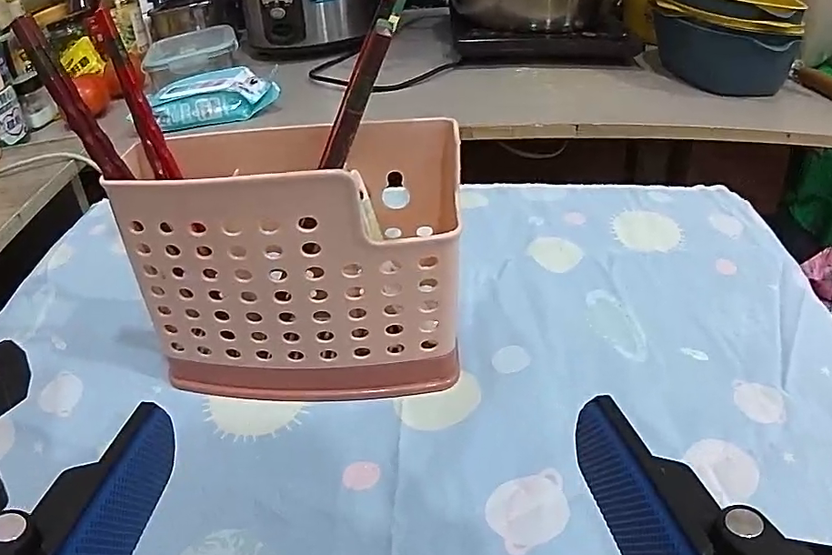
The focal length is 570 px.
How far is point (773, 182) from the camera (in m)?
0.682
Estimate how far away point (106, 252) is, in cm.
47.0
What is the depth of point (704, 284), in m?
0.373
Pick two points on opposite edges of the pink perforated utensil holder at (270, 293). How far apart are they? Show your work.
Real size ≈ 15.8 cm
Edge pixels: (279, 128), (292, 400)
Size in pixels = √((292 - 279)² + (400 - 128)²) = 272 px
